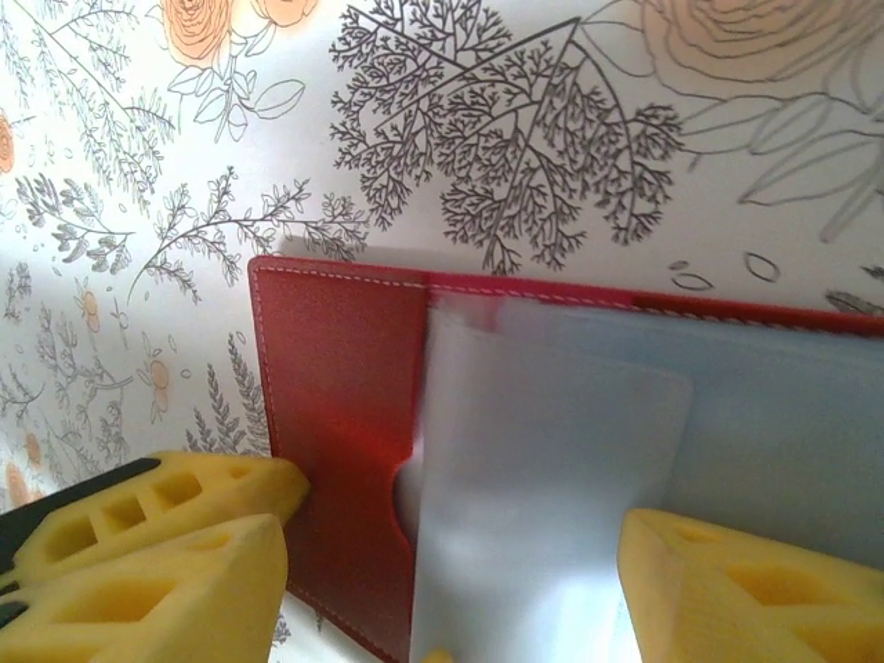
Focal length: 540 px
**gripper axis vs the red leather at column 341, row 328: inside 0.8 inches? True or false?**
false

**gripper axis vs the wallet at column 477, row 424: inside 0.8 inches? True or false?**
true

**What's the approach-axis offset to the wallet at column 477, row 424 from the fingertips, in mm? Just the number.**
23

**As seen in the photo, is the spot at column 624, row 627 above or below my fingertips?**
below

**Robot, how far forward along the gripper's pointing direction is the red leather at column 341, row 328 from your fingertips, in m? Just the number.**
0.051

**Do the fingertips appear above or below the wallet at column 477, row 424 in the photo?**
below

